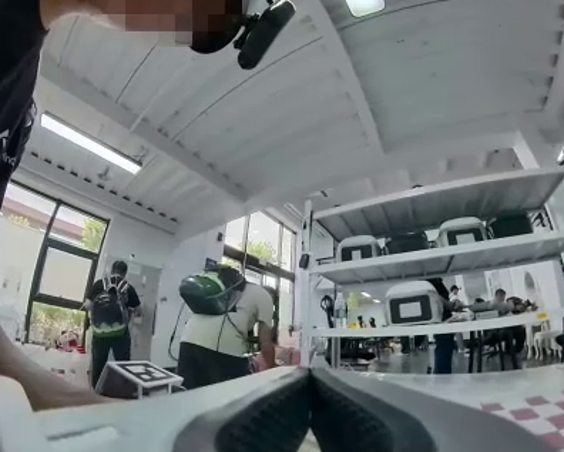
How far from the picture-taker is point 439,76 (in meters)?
1.490

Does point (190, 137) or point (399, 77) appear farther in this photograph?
point (190, 137)

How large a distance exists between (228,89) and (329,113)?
1009 mm

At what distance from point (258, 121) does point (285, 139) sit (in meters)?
0.368

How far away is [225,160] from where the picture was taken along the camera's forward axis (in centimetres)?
287.1

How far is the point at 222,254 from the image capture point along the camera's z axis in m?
5.334

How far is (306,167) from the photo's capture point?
283.0cm

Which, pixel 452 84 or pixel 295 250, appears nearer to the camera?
pixel 452 84

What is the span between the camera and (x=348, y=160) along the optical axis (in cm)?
249.2

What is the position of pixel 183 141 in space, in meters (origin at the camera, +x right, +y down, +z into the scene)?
(-1.225, -1.050, 2.568)

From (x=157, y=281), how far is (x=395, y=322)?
375.6 centimetres

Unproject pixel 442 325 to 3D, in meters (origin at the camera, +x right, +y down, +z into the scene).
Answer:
(0.847, 0.513, 0.871)

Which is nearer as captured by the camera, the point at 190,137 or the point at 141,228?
the point at 190,137

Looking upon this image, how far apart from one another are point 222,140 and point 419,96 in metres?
2.172

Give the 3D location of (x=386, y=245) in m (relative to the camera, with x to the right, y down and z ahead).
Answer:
(0.772, 0.134, 1.469)

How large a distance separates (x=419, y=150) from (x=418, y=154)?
5.0cm

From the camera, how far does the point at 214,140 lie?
2559 millimetres

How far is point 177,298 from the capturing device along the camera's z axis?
3865 mm

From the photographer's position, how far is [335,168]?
2.553 meters

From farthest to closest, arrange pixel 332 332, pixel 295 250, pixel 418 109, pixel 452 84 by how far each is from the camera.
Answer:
1. pixel 295 250
2. pixel 418 109
3. pixel 452 84
4. pixel 332 332

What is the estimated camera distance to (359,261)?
1339mm

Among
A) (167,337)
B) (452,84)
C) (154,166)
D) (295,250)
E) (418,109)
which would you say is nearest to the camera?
(452,84)

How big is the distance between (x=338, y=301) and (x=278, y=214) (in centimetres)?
557.0
